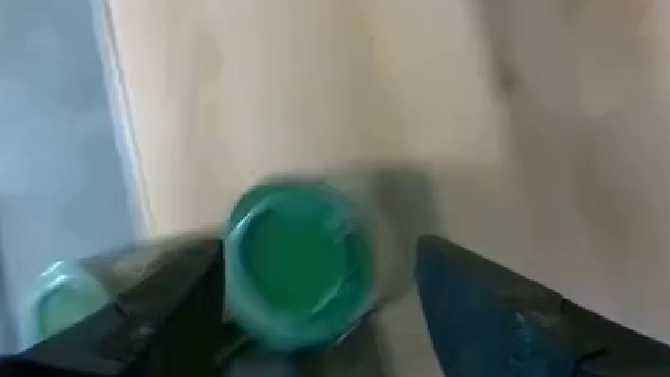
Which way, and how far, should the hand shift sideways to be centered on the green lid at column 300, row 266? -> 0.2 inches left, roughly.
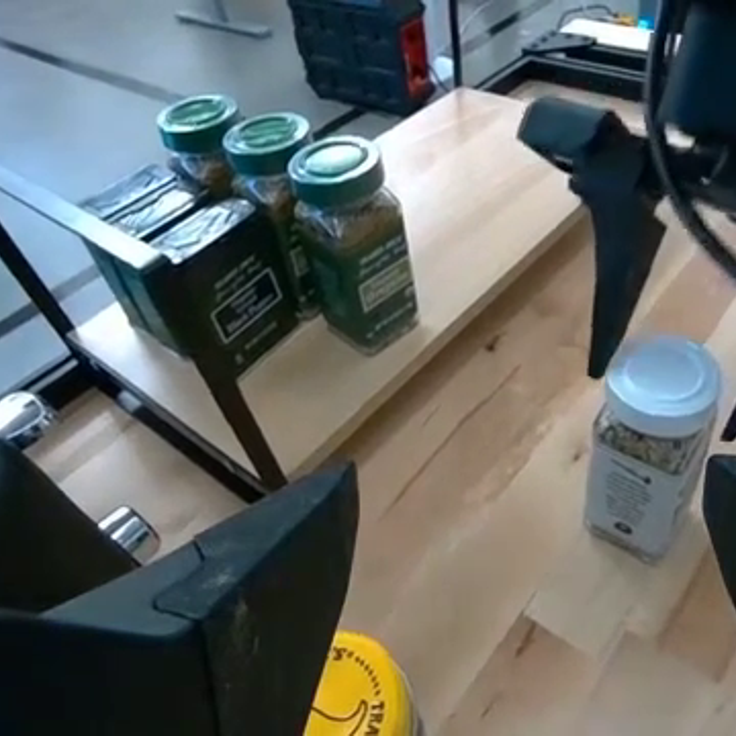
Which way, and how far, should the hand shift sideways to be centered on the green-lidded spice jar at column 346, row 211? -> 2.6 inches left, roughly.
